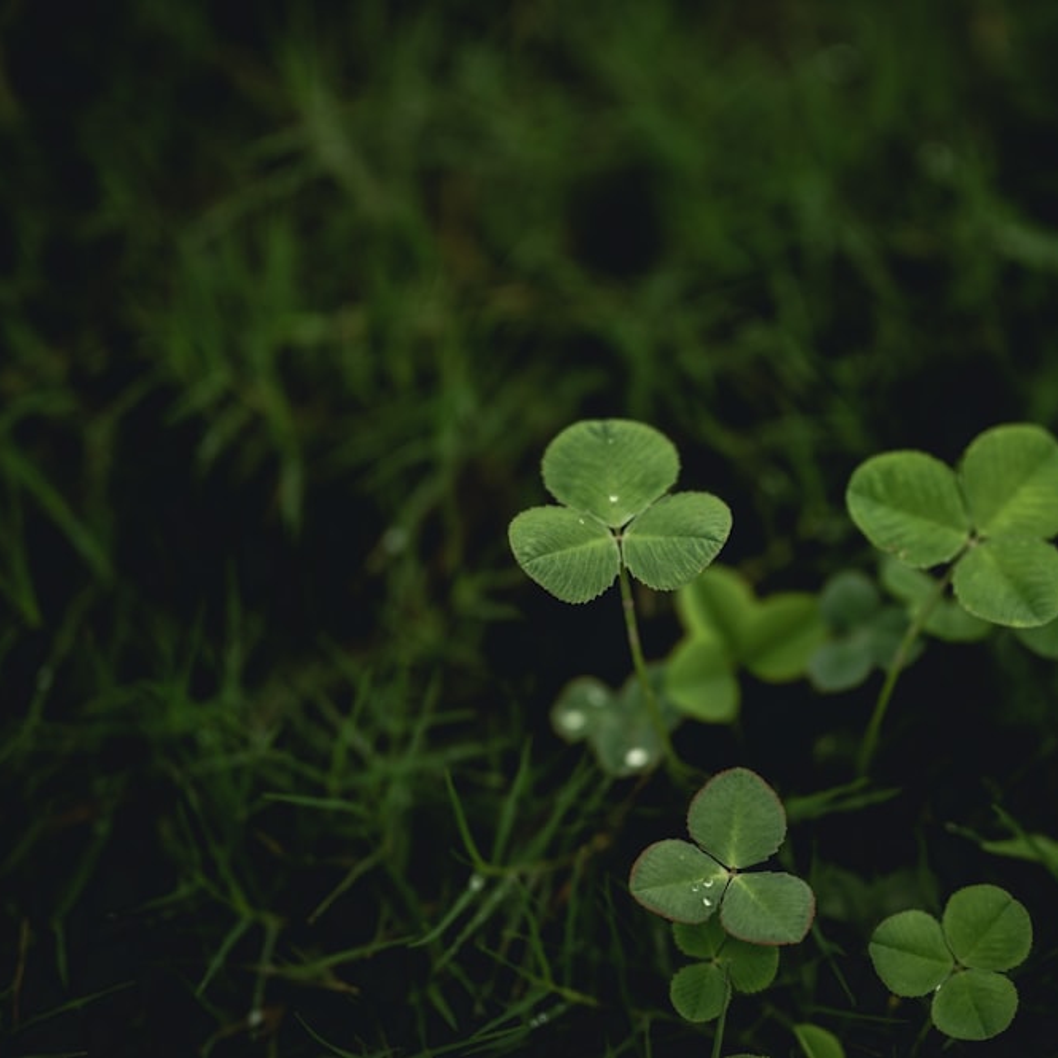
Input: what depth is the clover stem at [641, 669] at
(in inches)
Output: 7.4 inches.
